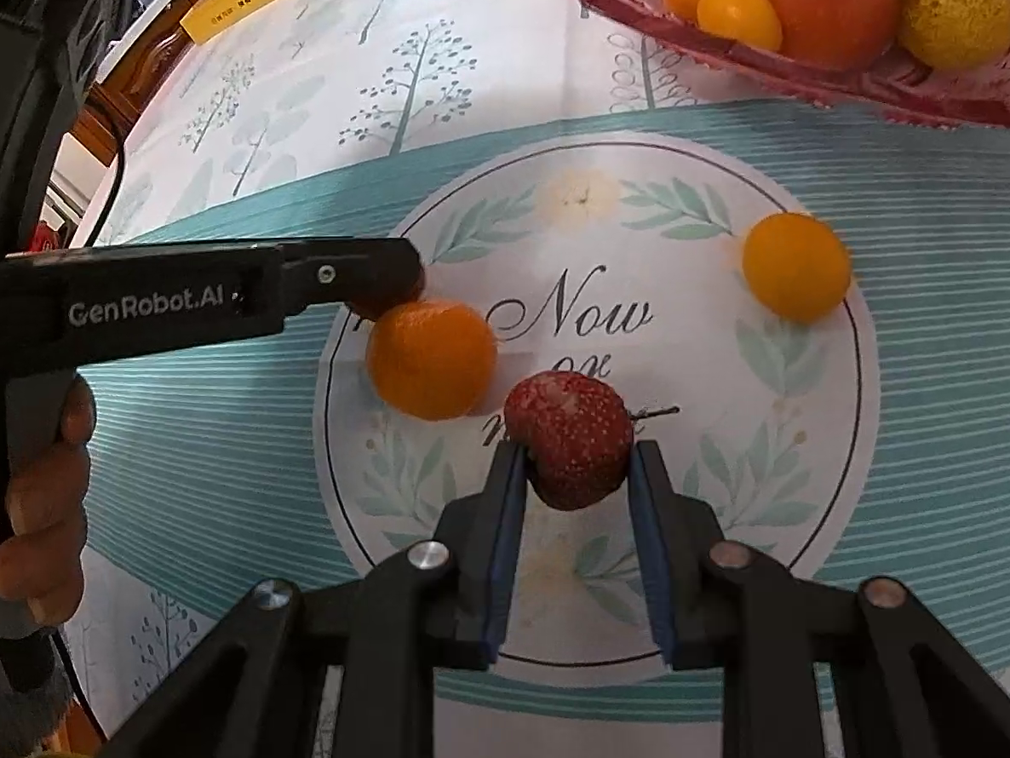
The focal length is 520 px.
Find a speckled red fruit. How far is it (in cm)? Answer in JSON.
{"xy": [569, 447], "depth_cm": 11.0}
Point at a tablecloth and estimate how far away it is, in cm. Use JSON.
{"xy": [1000, 278], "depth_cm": 14.5}
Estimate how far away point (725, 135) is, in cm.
19.9
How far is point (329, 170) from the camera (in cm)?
25.3
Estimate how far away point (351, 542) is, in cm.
16.1
